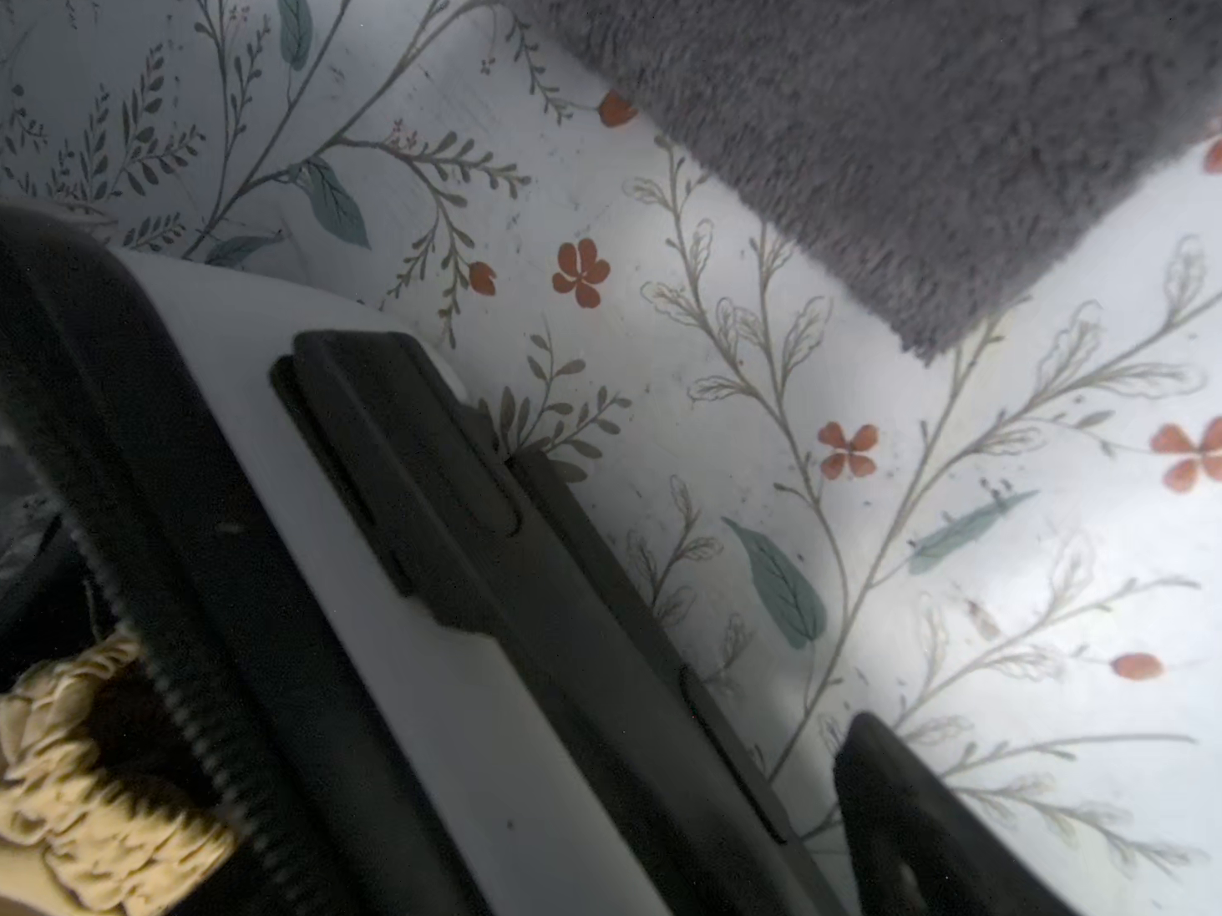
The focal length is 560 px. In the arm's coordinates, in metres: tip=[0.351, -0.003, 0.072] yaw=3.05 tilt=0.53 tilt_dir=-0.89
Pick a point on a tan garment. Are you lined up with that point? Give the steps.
Tan garment: at (3, 842)
Going straight down, the gripper lands at: (702, 607)
Error right in the image ≈ -0.146 m
Error up in the image ≈ -0.044 m
Image right, in the arm's axes = (cos(yaw), sin(yaw)) = (cos(3.05), sin(3.05)) = (-0.996, 0.091)
Image up, in the arm's axes = (-sin(yaw), cos(yaw)) = (-0.091, -0.996)
Move = error right × image right + error up × image up = -0.146 × (-0.996, 0.091) + (-0.044) × (-0.091, -0.996) = (0.149, 0.031) m
New position = tip + move = (0.351, -0.003) + (0.149, 0.031) = (0.500, 0.028) m
Length of the move = √(0.149² + 0.031²) = 0.152 m
Lined up (within 0.02 m)? 0.152 ≥ 0.02, so no
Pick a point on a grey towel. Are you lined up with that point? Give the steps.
Grey towel: at (933, 94)
Going straight down, the gripper lands at: (702, 607)
Error right in the image ≈ 0.046 m
Error up in the image ≈ 0.102 m
Image right, in the arm's axes = (cos(yaw), sin(yaw)) = (cos(3.05), sin(3.05)) = (-0.996, 0.091)
Image up, in the arm's axes = (-sin(yaw), cos(yaw)) = (-0.091, -0.996)
Move = error right × image right + error up × image up = 0.046 × (-0.996, 0.091) + 0.102 × (-0.091, -0.996) = (-0.055, -0.097) m
New position = tip + move = (0.351, -0.003) + (-0.055, -0.097) = (0.296, -0.100) m
Length of the move = √((-0.055)² + (-0.097)²) = 0.112 m
Lined up (within 0.02 m)? 0.112 ≥ 0.02, so no
